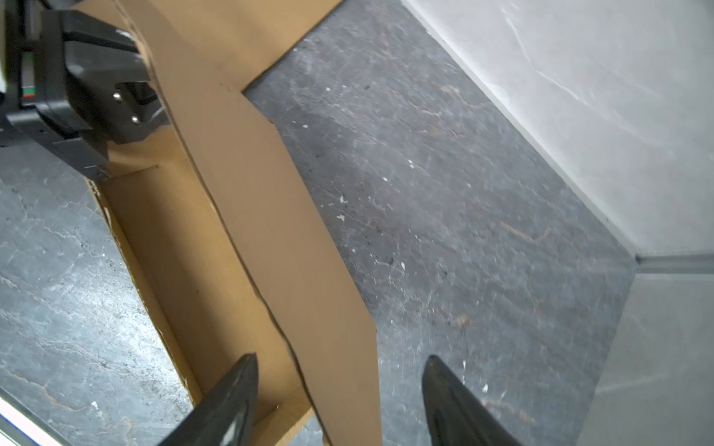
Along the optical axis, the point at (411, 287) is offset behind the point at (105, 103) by 7.7 inches.
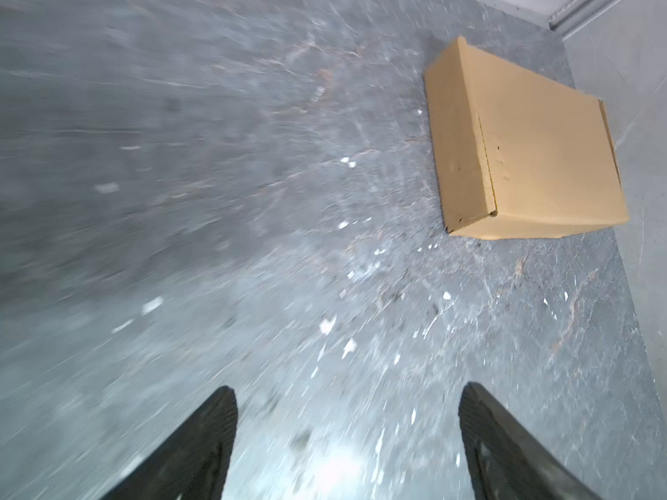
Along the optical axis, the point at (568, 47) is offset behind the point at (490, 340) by 8.0 inches.
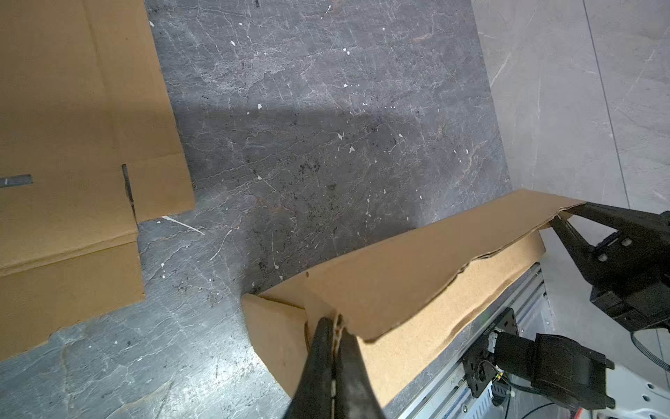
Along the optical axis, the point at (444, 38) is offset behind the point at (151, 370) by 12.6 inches.
